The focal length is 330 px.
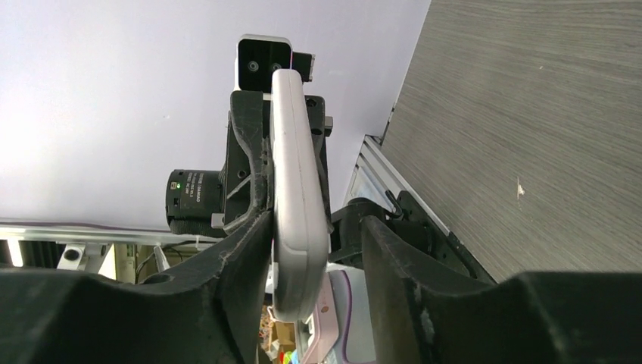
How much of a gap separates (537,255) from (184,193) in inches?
13.32

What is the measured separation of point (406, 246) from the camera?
103 millimetres

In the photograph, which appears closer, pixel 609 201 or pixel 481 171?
pixel 609 201

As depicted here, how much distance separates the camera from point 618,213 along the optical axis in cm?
25.6

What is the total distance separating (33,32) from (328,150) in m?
0.541

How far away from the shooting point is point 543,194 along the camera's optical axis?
0.317 metres

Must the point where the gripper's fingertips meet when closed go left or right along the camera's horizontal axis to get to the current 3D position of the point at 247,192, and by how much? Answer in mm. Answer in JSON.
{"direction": "left", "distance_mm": 43}

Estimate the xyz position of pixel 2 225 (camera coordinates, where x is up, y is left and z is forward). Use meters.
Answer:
(-0.083, 0.626, 0.634)

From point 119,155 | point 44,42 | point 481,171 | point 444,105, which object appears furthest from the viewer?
point 119,155

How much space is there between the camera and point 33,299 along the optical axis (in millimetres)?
32

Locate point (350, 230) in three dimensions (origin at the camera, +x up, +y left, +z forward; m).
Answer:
(-0.060, -0.034, 0.413)

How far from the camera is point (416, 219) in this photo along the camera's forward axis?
0.496 metres

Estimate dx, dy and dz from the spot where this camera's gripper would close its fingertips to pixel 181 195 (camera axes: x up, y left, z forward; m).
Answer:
(0.006, 0.121, 0.137)

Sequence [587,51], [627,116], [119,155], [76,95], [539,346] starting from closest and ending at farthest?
[539,346], [627,116], [587,51], [76,95], [119,155]

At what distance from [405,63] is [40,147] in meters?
0.692

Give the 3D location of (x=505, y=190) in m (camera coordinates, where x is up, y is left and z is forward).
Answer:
(-0.008, -0.202, 0.361)

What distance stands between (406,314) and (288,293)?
0.184 feet

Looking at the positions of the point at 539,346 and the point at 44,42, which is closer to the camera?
the point at 539,346

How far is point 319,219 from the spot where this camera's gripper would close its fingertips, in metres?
0.035

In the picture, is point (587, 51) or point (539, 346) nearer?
point (539, 346)

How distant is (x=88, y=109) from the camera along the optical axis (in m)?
0.580

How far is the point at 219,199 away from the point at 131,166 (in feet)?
1.525

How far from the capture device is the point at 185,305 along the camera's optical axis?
0.180ft

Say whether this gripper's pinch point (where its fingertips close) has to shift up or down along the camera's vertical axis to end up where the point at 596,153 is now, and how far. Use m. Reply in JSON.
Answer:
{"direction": "up", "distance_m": 0.042}

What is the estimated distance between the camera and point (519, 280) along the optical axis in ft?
0.125

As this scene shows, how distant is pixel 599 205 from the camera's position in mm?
269

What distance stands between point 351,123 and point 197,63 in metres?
0.322
